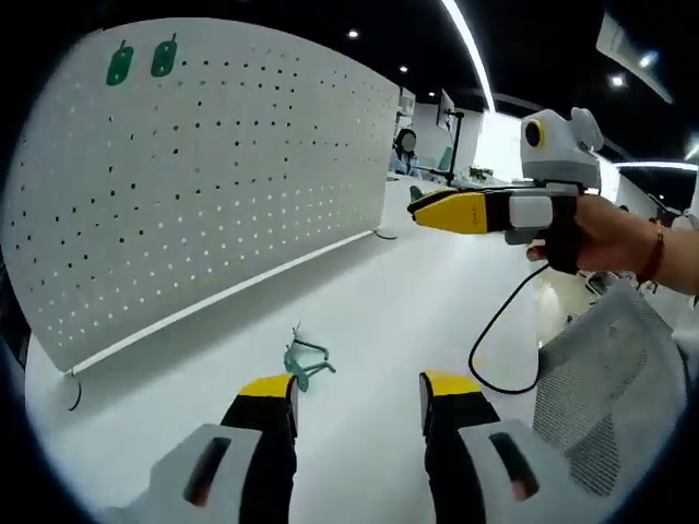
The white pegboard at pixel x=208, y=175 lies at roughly 20.8 cm from the camera.
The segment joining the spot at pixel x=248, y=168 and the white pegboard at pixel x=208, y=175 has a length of 5.5 cm.
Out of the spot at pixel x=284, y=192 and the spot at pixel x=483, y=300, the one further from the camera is the spot at pixel x=483, y=300.
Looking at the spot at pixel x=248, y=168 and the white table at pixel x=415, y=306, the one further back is the white table at pixel x=415, y=306.
